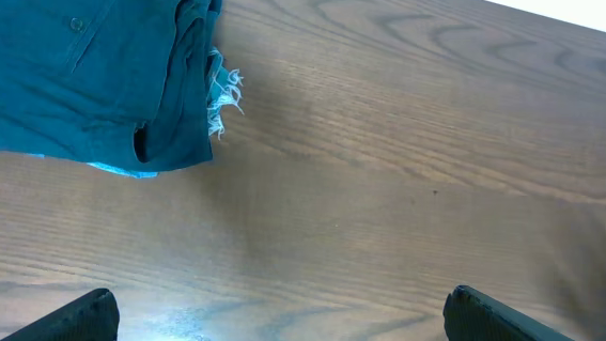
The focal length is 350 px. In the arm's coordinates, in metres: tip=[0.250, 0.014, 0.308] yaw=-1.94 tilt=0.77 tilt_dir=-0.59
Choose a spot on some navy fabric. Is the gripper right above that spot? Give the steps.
Navy fabric: pixel (72, 72)
Where the gripper would land: (222, 291)
Gap right in the image ≈ -0.172 m
Gap up in the image ≈ 0.218 m
Image right, in the arm's axes = (cos(yaw), sin(yaw)) = (cos(-1.94), sin(-1.94)) = (-0.361, -0.933)
Image up, in the arm's axes = (-sin(yaw), cos(yaw)) = (0.933, -0.361)
Move = gap right · image right + gap up · image up = -0.172 · (-0.361, -0.933) + 0.218 · (0.933, -0.361) = (0.265, 0.082) m
New position = tip + move = (0.250, 0.014) + (0.265, 0.082) = (0.515, 0.096) m
Distance to move = √(0.265² + 0.082²) = 0.277 m
Lined up (within 0.02 m)? 0.277 ≥ 0.02, so no
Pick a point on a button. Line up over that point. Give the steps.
Button: pixel (77, 24)
Where the gripper would land: (222, 291)
Gap right in the image ≈ -0.175 m
Gap up in the image ≈ 0.274 m
Image right, in the arm's axes = (cos(yaw), sin(yaw)) = (cos(-1.94), sin(-1.94)) = (-0.361, -0.933)
Image up, in the arm's axes = (-sin(yaw), cos(yaw)) = (0.933, -0.361)
Move = gap right · image right + gap up · image up = -0.175 · (-0.361, -0.933) + 0.274 · (0.933, -0.361) = (0.319, 0.064) m
New position = tip + move = (0.250, 0.014) + (0.319, 0.064) = (0.569, 0.078) m
Distance to move = √(0.319² + 0.064²) = 0.325 m
Lined up to begin with (within 0.02 m)? 0.325 ≥ 0.02, so no
